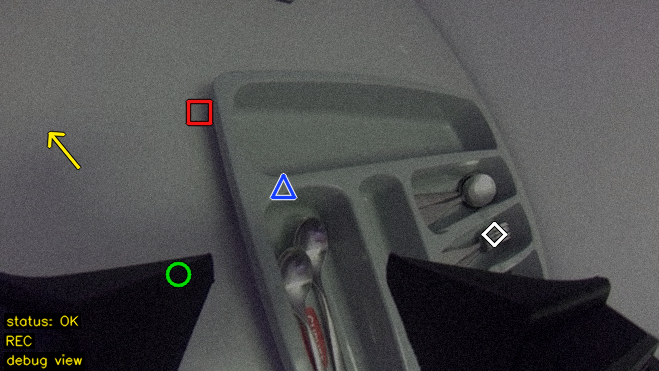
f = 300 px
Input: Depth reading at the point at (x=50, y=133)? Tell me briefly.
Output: 5.0 in, roughly.
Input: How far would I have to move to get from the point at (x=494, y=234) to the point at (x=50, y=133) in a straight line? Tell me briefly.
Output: Somewhere around 17.7 in.
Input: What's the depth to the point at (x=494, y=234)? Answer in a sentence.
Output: It's about 13.2 in away.
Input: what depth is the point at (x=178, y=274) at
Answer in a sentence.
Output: It's roughly 3.1 in from the lens.
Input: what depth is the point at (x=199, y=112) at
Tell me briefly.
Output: 7.8 in, roughly.
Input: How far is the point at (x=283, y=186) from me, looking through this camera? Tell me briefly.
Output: About 6.7 in from the camera.
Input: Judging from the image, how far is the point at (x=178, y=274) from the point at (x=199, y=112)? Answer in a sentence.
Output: The distance is about 5.9 in.
